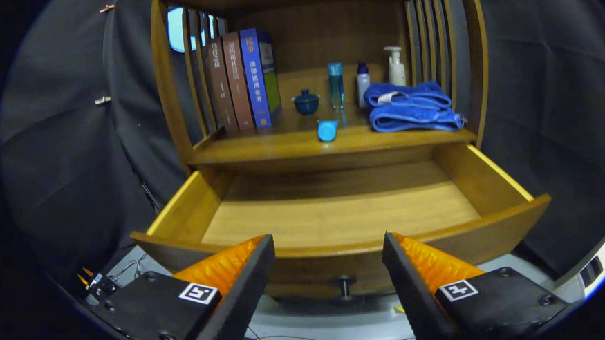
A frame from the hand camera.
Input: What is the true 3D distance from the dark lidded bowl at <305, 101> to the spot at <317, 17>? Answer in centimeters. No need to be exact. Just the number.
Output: 30
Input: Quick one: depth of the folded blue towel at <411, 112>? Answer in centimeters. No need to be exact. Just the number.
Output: 34
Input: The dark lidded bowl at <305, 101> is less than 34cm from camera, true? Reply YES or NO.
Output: NO
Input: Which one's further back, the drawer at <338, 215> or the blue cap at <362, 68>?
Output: blue cap
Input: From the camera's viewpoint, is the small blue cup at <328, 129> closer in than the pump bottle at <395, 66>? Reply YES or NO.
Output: YES
